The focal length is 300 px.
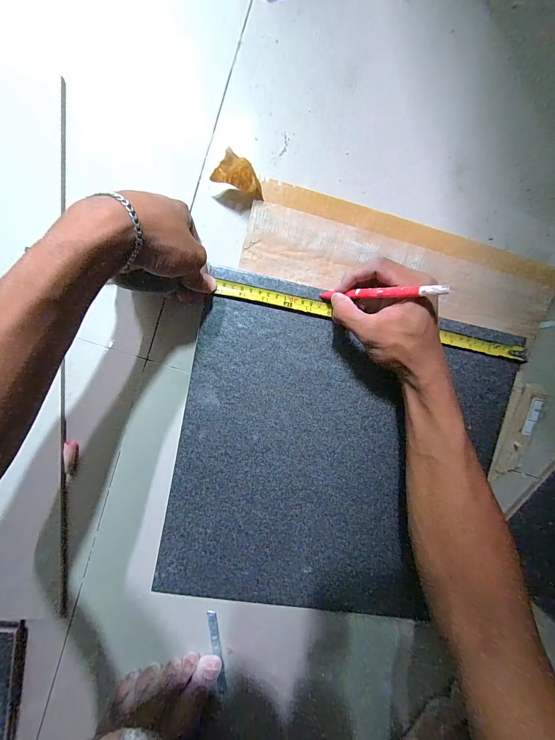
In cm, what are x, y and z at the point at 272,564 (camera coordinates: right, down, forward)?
(-0.6, 24.4, 38.1)

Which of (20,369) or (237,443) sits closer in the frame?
(20,369)

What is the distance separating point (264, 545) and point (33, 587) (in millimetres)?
283

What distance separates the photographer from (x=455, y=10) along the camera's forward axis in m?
0.335

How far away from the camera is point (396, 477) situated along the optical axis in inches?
15.11

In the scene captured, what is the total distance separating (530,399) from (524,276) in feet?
0.508

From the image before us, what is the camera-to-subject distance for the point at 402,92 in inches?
13.41

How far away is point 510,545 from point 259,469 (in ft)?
0.834

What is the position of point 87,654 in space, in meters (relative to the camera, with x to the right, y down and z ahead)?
(-0.239, 0.358, 0.382)

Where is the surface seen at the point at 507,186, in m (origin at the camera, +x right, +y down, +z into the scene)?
(0.278, -0.222, 0.368)

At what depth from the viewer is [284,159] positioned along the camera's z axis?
340mm

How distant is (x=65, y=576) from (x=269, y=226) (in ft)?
1.583

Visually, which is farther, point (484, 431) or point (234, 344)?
point (484, 431)

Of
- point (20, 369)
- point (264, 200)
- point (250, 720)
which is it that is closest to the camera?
point (20, 369)

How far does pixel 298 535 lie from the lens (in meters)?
0.381

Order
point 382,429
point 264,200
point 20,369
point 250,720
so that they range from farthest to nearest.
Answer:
point 250,720, point 382,429, point 264,200, point 20,369

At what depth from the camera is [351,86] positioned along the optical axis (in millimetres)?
336

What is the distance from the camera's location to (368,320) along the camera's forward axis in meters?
0.297

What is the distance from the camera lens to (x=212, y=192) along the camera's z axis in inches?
13.40

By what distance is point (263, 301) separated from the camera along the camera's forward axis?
0.344m

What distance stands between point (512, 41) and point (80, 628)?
2.825 feet

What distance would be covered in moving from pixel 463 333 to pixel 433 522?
218 millimetres
